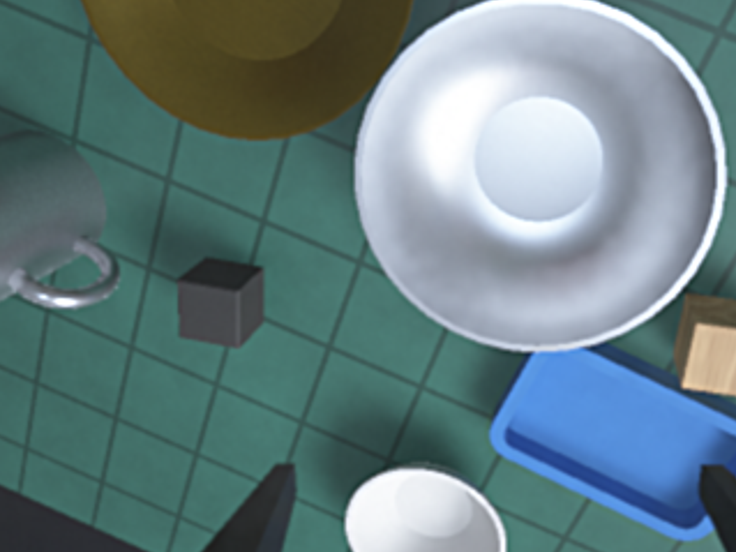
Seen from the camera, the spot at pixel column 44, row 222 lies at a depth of 38.7cm.
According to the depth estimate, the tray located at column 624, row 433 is 39.8cm from the camera.
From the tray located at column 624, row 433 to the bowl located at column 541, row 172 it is 15.7cm.
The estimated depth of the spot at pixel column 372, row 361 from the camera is 42.7cm.
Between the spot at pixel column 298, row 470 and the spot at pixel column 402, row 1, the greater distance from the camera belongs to the spot at pixel column 298, row 470.
